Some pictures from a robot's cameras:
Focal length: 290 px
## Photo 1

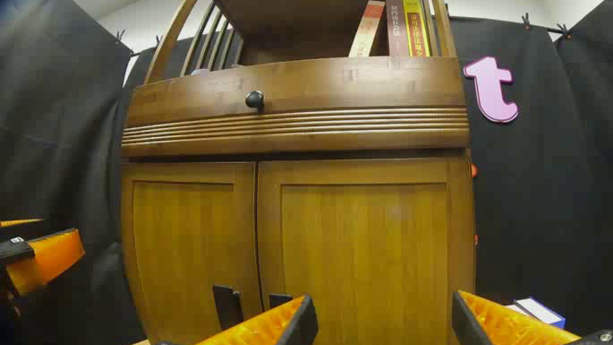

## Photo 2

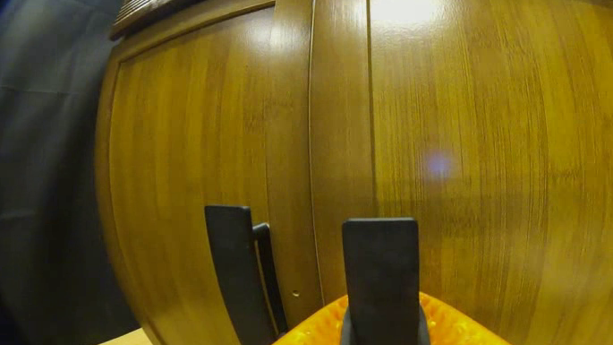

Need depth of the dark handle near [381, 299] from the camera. approx. 4.1 inches
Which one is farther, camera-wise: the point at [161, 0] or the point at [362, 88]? the point at [161, 0]
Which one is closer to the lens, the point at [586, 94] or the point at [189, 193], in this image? the point at [586, 94]
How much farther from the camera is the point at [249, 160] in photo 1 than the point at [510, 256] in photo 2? 11.0 inches
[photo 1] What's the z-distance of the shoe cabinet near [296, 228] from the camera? approx. 14.7 inches
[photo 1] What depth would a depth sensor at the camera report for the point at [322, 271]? approx. 14.1 inches
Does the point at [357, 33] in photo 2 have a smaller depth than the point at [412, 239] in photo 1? yes
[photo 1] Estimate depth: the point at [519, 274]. approx. 29.1 inches
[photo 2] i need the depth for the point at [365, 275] approx. 4.3 inches
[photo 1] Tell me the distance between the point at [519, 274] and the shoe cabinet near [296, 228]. approx. 35.1 inches
